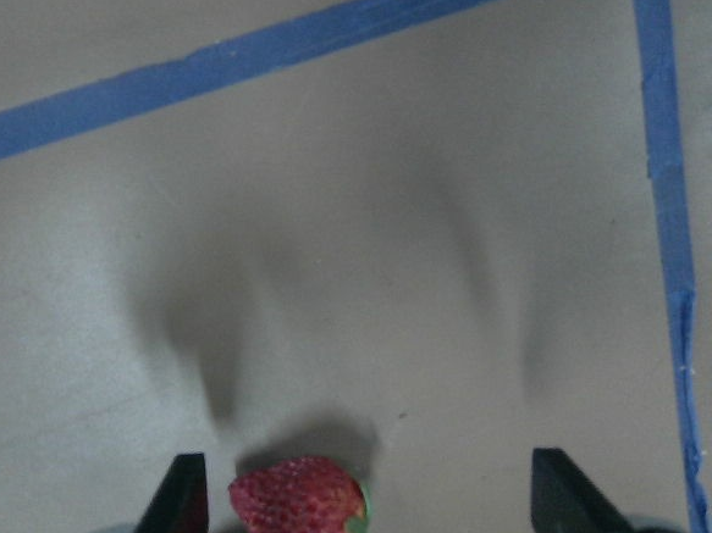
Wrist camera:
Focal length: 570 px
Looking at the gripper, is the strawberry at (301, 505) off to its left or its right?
That's left.
